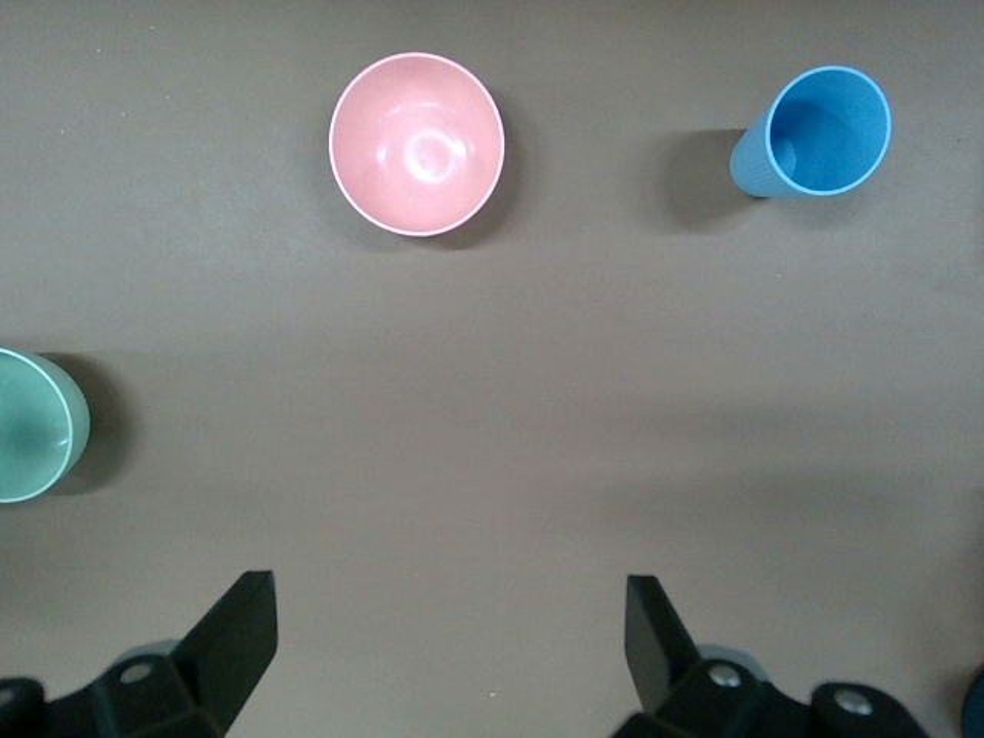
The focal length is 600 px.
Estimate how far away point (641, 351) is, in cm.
52.5
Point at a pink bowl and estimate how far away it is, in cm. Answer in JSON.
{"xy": [417, 145], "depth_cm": 49.1}
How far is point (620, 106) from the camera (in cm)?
49.7
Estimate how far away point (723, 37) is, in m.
0.487
